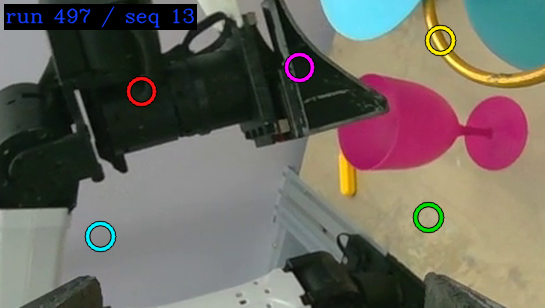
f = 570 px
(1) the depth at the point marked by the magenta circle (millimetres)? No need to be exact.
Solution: Approximately 413 mm
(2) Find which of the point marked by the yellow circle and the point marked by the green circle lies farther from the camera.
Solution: The point marked by the green circle
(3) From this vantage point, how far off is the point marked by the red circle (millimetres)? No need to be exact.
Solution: Approximately 384 mm
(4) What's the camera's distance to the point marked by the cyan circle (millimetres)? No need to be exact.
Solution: Approximately 819 mm
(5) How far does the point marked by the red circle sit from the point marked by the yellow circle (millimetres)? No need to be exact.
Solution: Approximately 233 mm
